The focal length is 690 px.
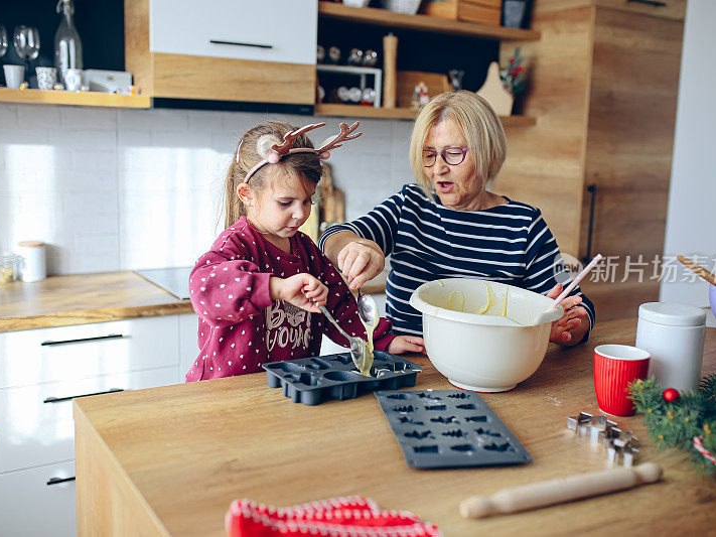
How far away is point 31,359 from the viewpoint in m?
2.17

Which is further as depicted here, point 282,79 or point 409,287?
point 282,79

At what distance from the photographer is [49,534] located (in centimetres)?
227

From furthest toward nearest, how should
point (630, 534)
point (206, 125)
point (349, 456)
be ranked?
1. point (206, 125)
2. point (349, 456)
3. point (630, 534)

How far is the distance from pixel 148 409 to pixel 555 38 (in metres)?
2.67

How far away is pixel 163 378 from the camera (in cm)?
241

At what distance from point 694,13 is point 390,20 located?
59.8 inches

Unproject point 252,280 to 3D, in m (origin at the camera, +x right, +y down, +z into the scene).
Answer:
(-0.20, 0.02, 1.29)

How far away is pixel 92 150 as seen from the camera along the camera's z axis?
274cm

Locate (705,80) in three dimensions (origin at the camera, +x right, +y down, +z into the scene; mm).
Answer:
(1686, -914, 3306)

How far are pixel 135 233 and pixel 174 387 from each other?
1.74 m

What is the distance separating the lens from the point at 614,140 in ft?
10.2

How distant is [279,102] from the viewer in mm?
2607

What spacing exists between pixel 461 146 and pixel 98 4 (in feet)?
5.46

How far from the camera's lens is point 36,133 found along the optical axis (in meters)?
2.63

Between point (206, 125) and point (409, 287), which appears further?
point (206, 125)

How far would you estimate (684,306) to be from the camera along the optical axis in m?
1.31

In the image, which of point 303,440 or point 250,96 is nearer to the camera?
point 303,440

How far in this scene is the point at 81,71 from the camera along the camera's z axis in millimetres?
2456

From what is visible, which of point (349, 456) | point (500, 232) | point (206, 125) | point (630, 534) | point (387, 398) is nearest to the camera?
point (630, 534)

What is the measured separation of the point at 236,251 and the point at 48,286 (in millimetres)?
1408

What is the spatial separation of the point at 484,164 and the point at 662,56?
1.96 meters

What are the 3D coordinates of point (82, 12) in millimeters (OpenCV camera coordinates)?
(-1026, -952, 2589)
